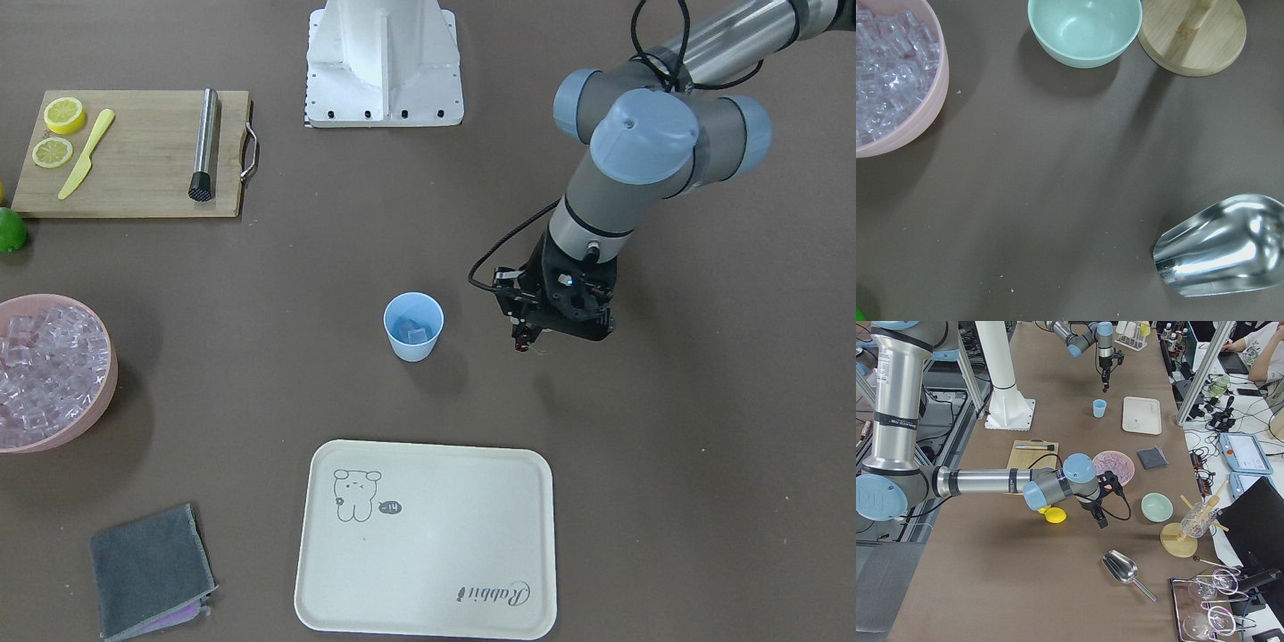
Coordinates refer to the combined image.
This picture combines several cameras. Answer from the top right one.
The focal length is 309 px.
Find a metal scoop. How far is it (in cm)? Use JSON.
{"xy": [1223, 248], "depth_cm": 33.9}
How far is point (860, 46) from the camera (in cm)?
35.1
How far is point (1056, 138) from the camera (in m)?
0.38
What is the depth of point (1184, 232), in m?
0.34
